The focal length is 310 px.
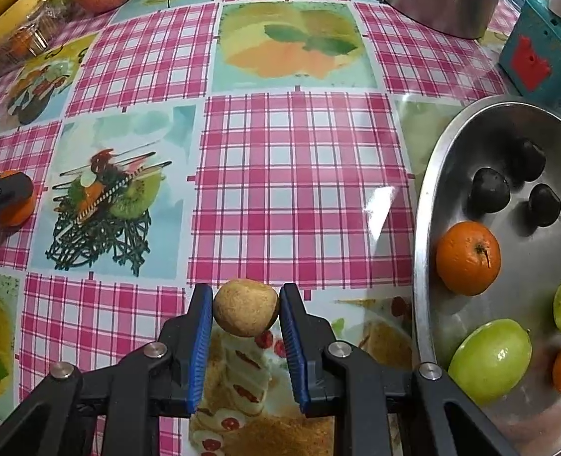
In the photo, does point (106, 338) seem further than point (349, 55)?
No

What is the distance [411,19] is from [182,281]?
0.290 metres

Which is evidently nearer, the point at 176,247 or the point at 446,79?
the point at 176,247

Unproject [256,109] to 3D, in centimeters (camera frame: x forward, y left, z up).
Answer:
(18.2, 1.4, 7.5)

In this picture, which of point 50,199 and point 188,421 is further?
point 50,199

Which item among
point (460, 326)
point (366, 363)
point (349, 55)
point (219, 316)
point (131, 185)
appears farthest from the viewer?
point (349, 55)

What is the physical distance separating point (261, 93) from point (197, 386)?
0.569 feet

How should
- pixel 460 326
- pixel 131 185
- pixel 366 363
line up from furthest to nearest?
pixel 131 185 > pixel 460 326 > pixel 366 363

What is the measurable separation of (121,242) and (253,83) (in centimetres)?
13.3

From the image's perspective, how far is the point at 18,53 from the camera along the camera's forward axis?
21.3 cm

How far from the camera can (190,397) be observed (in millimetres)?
67

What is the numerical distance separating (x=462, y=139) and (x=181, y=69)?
193 mm

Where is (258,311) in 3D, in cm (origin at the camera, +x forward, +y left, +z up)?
(11.4, 0.8, -3.2)

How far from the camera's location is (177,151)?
17.6 centimetres

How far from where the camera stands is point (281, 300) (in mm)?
116

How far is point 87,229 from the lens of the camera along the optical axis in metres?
0.162

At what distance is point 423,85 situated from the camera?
0.613 ft

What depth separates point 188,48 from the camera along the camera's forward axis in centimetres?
20.1

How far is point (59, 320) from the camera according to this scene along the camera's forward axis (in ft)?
0.476

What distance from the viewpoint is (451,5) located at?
0.601ft

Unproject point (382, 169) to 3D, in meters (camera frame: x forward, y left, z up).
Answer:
(0.169, -0.060, 0.033)

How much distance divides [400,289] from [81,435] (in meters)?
0.149

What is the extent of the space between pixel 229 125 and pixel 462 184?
0.147m
